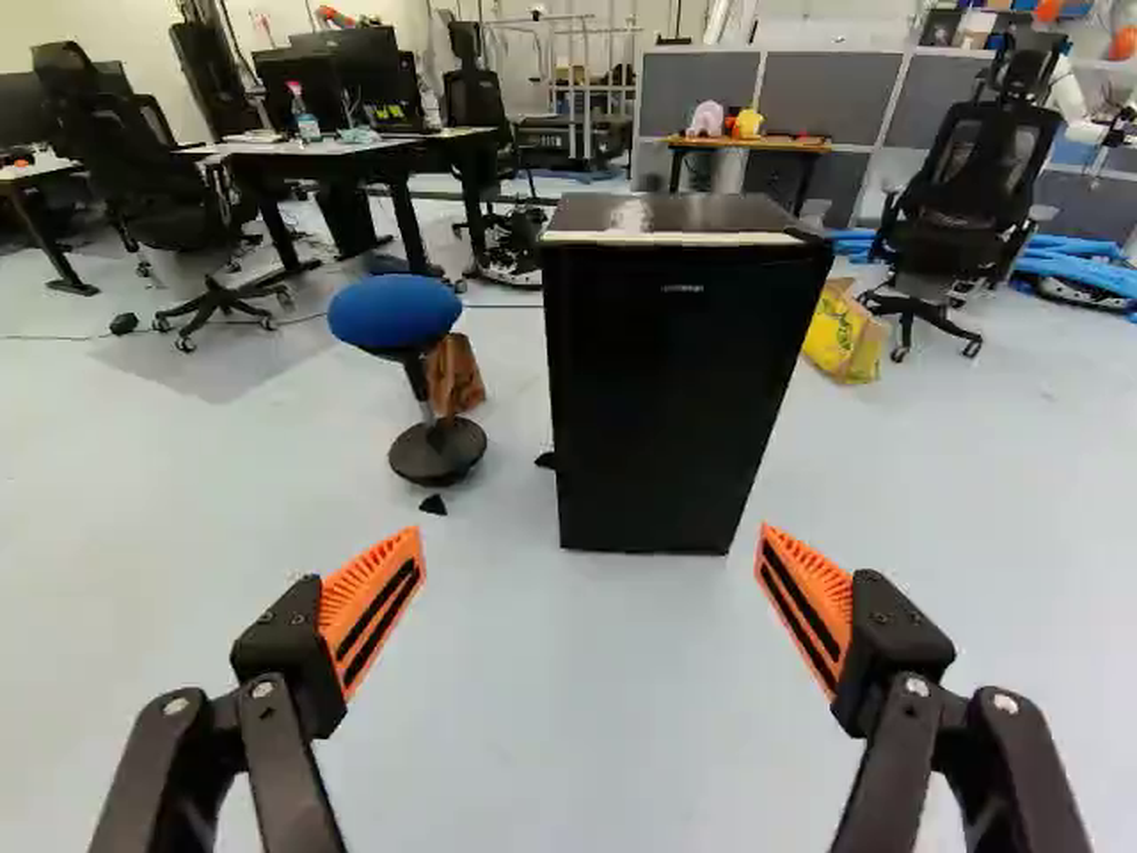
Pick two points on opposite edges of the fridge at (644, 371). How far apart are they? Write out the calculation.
True size ≈ 43.8 cm
Edge pixels: (550, 370), (791, 375)
Size in pixels = √((791 - 550)² + (375 - 370)²) = 241 px
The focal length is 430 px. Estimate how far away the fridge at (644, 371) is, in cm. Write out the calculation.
Depth = focal length × true size / size in pixels = 430 × 43.8 / 241 = 78.1 cm
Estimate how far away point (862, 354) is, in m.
1.713
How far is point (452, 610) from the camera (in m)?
1.014
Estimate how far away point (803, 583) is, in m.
0.140
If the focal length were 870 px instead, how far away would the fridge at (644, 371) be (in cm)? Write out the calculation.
Depth = focal length × true size / size in pixels = 870 × 43.8 / 241 = 158.1 cm
